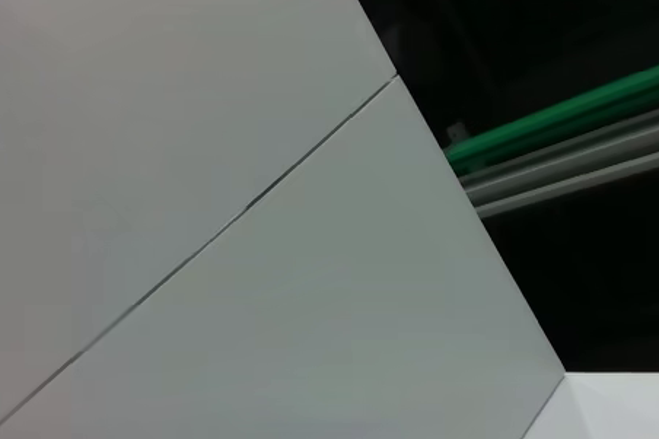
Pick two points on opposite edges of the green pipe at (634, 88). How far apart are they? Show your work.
True size ≈ 9.1 cm
Edges: (630, 76), (642, 110)
Apparent size = √((642 − 630)² + (110 − 76)²) = 36 px
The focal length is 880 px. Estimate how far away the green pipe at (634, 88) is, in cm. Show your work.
Distance from the camera = focal length × true size ÷ apparent size = 880 × 9.1 ÷ 36 = 222.4 cm
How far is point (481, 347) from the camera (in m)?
0.936
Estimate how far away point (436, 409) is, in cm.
88.4
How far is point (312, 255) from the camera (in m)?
0.794
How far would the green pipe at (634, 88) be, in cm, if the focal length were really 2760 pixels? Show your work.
Distance from the camera = focal length × true size ÷ apparent size = 2760 × 9.1 ÷ 36 = 697.7 cm
